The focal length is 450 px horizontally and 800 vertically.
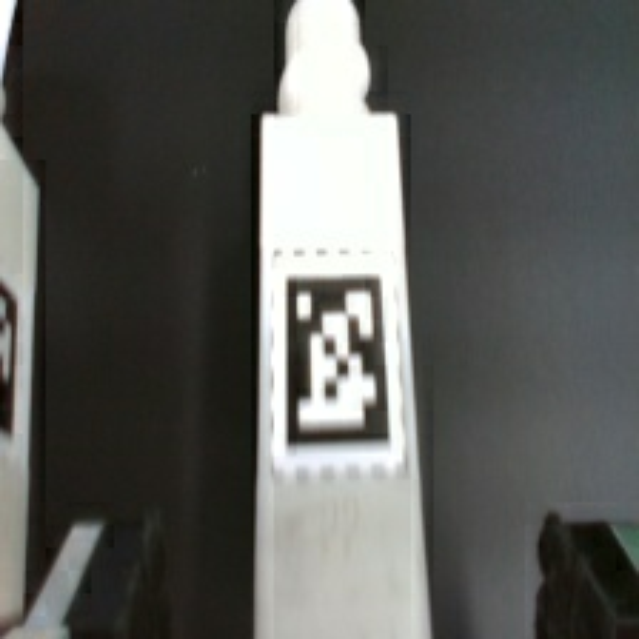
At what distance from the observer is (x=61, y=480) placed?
0.364ft

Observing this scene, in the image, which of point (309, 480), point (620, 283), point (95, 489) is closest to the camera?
point (309, 480)

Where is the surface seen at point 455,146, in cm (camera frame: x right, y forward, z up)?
(4.0, 13.8, 2.9)

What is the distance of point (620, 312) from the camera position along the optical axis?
0.129 metres

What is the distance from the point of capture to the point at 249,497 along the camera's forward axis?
113 millimetres

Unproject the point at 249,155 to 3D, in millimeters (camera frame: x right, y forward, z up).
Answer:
(-22, 133, 26)

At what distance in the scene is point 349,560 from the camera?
0.081m

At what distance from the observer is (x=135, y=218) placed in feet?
0.416

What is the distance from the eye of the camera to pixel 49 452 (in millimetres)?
112

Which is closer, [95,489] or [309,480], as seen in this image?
[309,480]

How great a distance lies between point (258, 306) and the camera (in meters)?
0.123

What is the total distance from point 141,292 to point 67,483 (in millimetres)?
32

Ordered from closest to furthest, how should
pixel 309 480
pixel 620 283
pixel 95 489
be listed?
pixel 309 480 → pixel 95 489 → pixel 620 283

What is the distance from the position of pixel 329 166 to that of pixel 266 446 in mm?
37

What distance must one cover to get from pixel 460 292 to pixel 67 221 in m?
0.111

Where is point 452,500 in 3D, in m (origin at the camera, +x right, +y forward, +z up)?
(0.033, 0.115, -0.027)

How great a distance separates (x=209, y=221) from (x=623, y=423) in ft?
0.387

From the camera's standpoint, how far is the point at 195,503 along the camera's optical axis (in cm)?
11.2

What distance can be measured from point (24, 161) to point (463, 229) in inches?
4.98

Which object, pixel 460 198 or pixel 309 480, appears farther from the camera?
pixel 460 198

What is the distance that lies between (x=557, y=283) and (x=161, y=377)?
0.111m

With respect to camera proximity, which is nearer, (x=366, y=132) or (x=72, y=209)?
(x=366, y=132)

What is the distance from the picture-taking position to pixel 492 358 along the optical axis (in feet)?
0.407
